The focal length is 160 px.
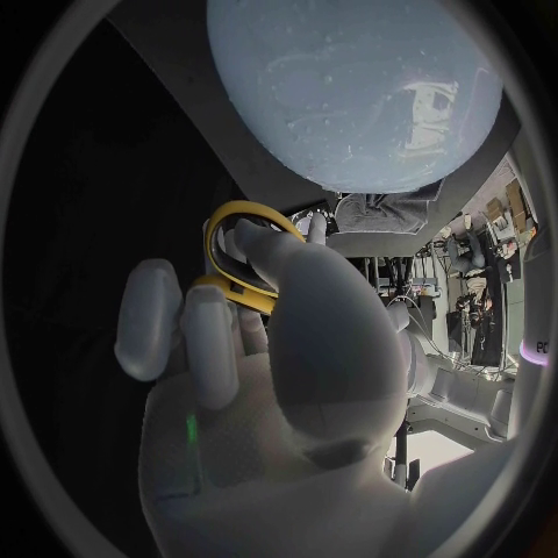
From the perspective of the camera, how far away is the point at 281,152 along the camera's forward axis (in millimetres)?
77

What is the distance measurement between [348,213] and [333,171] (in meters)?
0.333

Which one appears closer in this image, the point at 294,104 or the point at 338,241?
the point at 294,104

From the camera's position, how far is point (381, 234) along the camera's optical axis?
42.7 cm

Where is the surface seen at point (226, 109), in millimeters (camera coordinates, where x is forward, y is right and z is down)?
(172, -71, -197)

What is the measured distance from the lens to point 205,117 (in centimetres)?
17.8

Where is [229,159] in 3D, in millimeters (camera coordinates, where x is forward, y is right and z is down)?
(254, -84, -176)

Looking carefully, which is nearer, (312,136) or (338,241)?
(312,136)

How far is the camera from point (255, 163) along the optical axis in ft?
0.862

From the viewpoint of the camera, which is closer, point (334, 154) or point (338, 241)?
point (334, 154)

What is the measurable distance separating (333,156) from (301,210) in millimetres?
317

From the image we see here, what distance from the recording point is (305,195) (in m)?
0.325

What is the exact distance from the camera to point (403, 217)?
321 millimetres

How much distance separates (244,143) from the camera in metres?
0.226

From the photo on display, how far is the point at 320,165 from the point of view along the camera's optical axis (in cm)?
7.0

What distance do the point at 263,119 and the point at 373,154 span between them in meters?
0.052

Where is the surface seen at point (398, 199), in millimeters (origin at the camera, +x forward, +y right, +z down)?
(283, 290, -148)

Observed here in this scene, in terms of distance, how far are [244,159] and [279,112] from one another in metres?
0.242

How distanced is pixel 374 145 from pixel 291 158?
0.146ft

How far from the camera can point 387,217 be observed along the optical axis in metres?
0.330

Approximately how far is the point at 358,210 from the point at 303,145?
34.1cm
